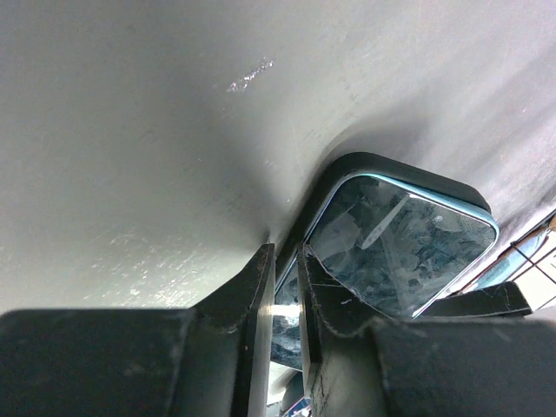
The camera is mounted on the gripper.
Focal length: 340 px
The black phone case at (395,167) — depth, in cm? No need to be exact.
Approximately 14 cm.
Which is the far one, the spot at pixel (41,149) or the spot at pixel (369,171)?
I think the spot at pixel (369,171).
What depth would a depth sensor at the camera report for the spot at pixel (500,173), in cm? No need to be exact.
Somewhere near 27 cm.
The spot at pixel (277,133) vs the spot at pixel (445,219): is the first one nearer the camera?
yes
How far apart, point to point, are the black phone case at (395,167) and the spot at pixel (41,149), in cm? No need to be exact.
Best guess: 12 cm.
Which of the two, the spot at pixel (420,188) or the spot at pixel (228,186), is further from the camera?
I'd go with the spot at pixel (420,188).
